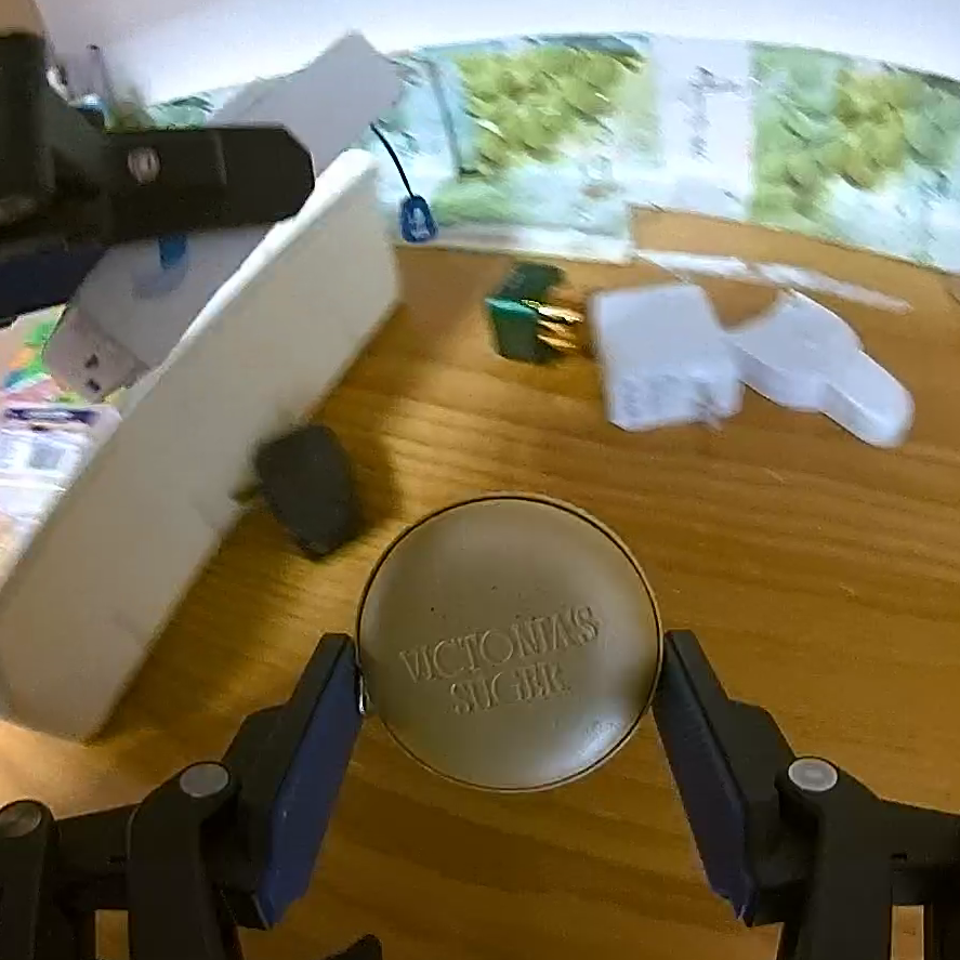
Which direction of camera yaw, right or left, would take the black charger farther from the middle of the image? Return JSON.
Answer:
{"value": "right"}
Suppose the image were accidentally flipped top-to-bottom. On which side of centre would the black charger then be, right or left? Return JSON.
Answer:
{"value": "left"}
